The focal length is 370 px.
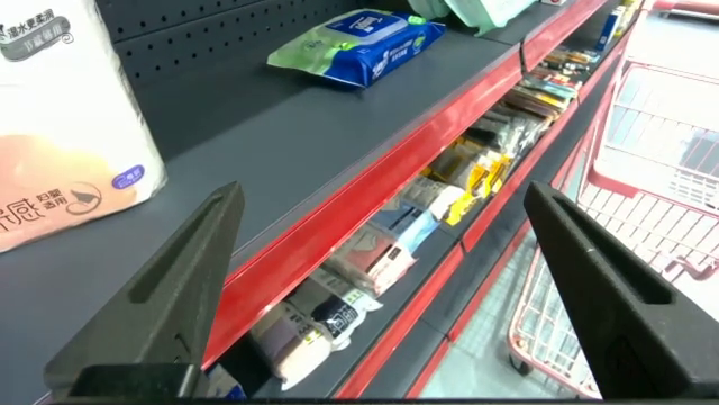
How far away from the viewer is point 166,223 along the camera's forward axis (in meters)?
0.268

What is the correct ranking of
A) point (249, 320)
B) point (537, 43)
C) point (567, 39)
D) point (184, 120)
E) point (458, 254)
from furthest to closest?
point (567, 39) → point (458, 254) → point (537, 43) → point (184, 120) → point (249, 320)

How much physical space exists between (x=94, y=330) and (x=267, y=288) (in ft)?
0.626

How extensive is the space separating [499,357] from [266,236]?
3.670ft

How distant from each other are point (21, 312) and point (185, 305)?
8.41 inches

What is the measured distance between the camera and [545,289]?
4.158 feet

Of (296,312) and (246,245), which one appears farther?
(296,312)

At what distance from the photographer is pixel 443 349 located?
1.072 m

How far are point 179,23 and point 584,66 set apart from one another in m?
1.424

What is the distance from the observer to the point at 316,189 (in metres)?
0.293

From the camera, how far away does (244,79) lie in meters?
0.436

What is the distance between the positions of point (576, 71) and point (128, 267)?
1.557 m

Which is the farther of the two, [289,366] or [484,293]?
[484,293]

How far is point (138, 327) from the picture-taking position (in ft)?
0.234

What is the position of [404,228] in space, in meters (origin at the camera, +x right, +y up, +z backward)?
(0.090, -0.050, -0.787)

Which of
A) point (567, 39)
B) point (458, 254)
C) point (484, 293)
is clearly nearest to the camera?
point (458, 254)

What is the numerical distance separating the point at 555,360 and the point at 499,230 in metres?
0.458

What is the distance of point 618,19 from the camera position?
4.463 feet

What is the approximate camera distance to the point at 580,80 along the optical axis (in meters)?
1.297

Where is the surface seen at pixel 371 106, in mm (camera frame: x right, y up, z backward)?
(9, 105, -389)

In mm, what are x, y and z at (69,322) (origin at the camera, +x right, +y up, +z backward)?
(-172, -68, -209)

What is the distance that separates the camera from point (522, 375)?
111.1 cm

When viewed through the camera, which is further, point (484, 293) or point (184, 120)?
point (484, 293)
